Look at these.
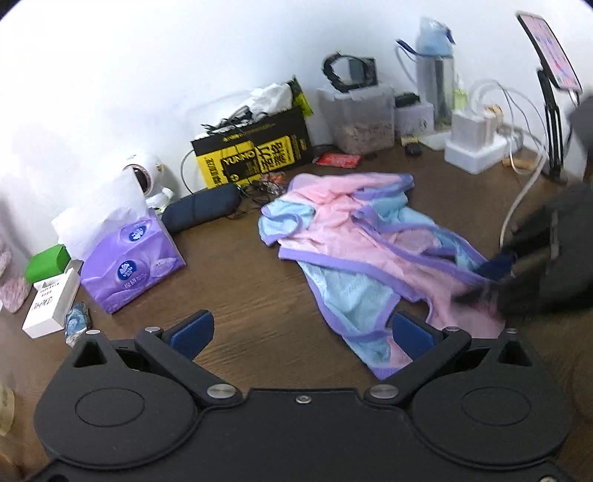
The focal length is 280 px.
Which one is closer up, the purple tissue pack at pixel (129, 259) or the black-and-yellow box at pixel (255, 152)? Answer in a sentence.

Comparing the purple tissue pack at pixel (129, 259) with the black-and-yellow box at pixel (255, 152), the nearer to the camera is the purple tissue pack.

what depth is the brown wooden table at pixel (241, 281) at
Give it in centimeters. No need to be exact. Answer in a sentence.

The distance from the camera to the brown wooden table at pixel (241, 281) comes out to 29 centimeters.

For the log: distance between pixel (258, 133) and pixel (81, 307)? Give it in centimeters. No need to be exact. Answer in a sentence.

As the crow flies, pixel (258, 133) to pixel (81, 307) is 38 centimeters.

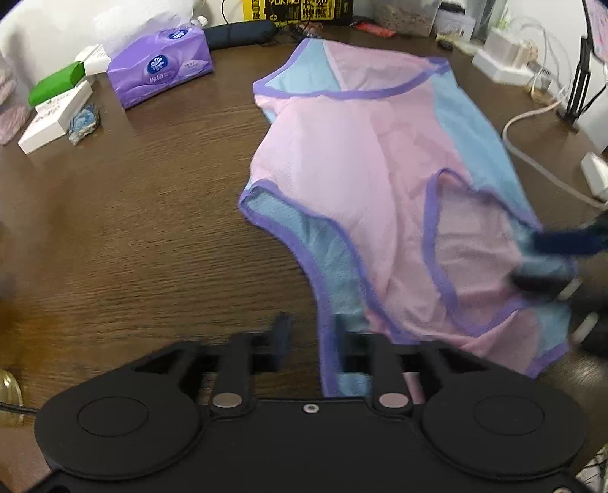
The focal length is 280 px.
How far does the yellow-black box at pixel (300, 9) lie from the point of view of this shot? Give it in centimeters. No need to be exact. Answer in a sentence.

Along the camera's viewing axis, the yellow-black box at pixel (300, 9) is 35 centimeters out.

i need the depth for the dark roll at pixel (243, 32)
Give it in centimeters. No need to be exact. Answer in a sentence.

The distance between the lens and the dark roll at pixel (243, 32) is 33 centimeters.

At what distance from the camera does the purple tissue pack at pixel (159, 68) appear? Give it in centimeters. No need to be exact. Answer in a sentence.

The photo places the purple tissue pack at pixel (159, 68) at a depth of 26 centimeters.

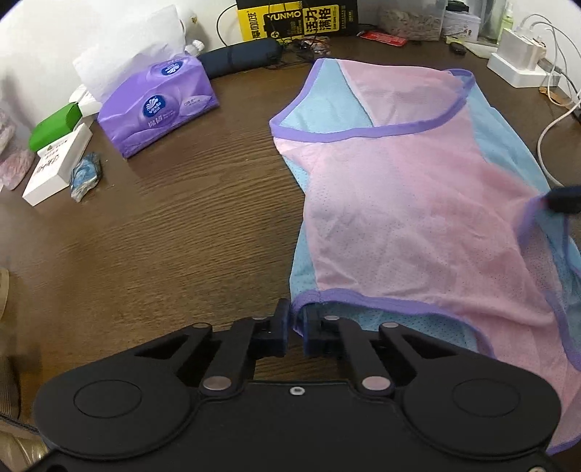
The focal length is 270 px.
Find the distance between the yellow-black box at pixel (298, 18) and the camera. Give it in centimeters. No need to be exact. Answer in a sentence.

From where the picture was taken, the yellow-black box at pixel (298, 18) is about 31 centimeters away.

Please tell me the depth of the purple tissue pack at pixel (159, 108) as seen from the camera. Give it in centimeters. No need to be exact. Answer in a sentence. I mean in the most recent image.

The z-distance from the camera to the purple tissue pack at pixel (159, 108) is 24 centimeters.

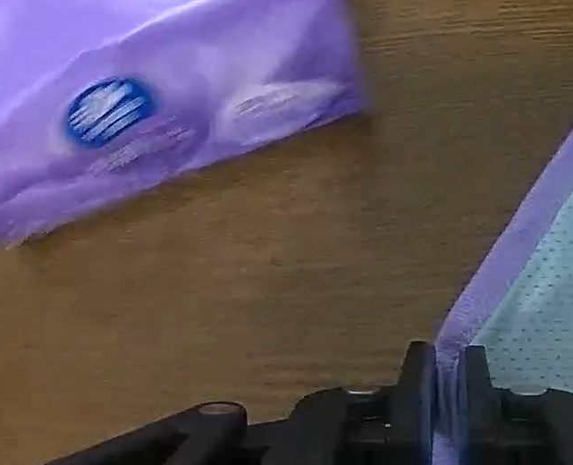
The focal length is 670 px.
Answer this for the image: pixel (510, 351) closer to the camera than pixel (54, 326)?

yes

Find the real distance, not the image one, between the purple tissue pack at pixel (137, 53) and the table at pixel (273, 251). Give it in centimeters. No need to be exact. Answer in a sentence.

The purple tissue pack at pixel (137, 53) and the table at pixel (273, 251) sit about 7 centimeters from each other.

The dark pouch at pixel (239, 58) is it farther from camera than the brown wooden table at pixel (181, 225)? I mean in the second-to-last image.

yes

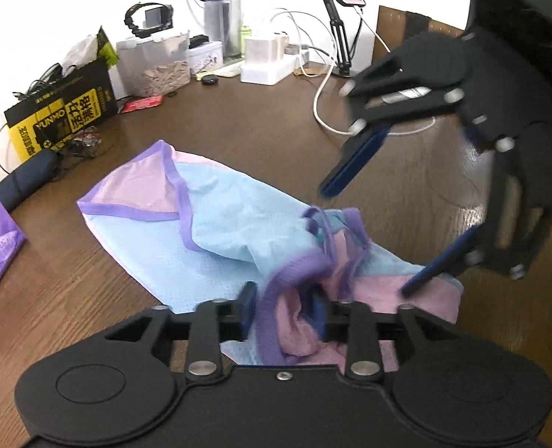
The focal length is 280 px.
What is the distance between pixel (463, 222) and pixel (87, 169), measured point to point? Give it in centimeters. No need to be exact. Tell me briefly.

Straight-line distance, pixel (463, 222) to pixel (87, 169): 51 centimeters.

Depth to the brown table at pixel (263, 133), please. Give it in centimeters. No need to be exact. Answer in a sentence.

The depth of the brown table at pixel (263, 133) is 39 centimeters.

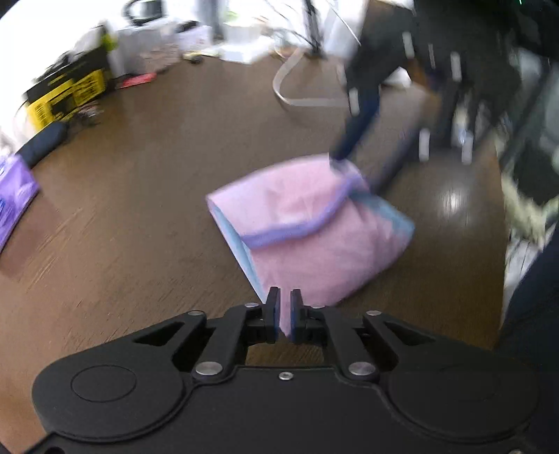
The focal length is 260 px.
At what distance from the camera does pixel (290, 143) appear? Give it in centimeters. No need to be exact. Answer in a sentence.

From where the picture was taken, pixel (290, 143) is about 30 centimeters away.

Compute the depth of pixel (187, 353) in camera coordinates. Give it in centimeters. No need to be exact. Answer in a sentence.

Relative to the camera, pixel (187, 353) sits at a depth of 7 centimeters.

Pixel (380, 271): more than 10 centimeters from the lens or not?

yes

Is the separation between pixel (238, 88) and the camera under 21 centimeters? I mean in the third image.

no

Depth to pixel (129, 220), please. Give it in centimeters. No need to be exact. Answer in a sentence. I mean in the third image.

The depth at pixel (129, 220) is 22 centimeters.

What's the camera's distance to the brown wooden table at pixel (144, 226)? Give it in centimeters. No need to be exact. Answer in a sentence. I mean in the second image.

The estimated depth of the brown wooden table at pixel (144, 226) from the camera is 20 centimeters.

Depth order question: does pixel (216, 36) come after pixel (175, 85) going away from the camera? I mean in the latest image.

yes

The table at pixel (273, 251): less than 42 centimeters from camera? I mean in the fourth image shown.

yes

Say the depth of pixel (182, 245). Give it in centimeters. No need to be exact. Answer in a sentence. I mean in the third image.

Seen from the camera, pixel (182, 245) lies at a depth of 20 centimeters.

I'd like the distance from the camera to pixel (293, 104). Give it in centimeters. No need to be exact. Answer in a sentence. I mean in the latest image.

From where the picture was taken, pixel (293, 104) is about 36 centimeters away.

